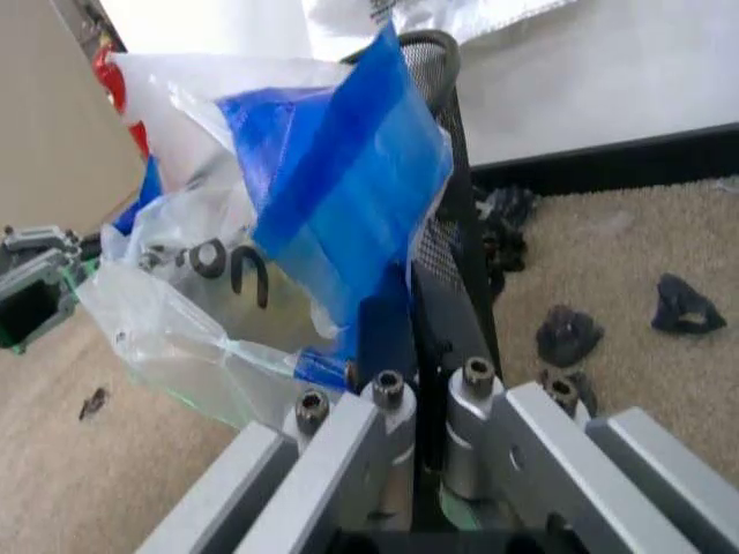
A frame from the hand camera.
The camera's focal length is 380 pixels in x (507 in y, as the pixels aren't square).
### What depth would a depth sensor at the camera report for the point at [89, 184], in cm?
Approx. 189.3 cm

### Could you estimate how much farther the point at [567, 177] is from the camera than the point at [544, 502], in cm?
Approx. 44.3 cm

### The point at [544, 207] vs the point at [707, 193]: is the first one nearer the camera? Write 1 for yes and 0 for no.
0

